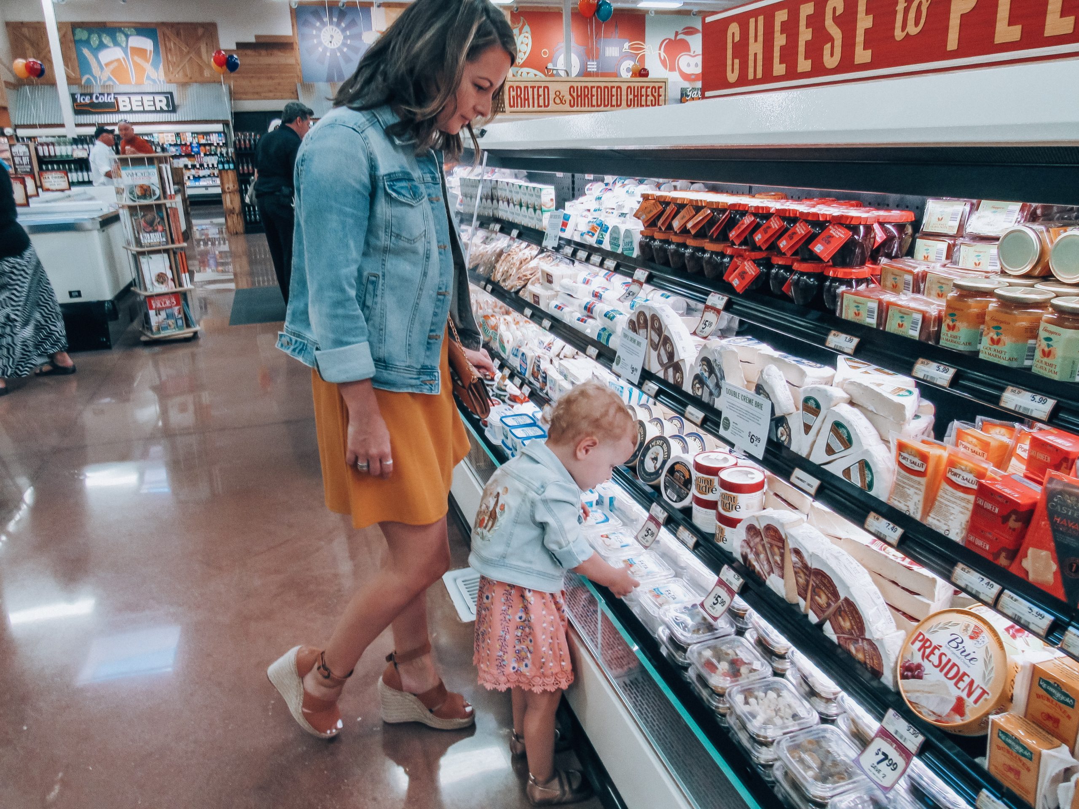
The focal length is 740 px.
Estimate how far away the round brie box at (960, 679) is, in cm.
119.6
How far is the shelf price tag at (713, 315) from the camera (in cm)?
183.1
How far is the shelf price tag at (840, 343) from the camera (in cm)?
142.7
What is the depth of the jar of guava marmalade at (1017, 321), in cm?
113.4
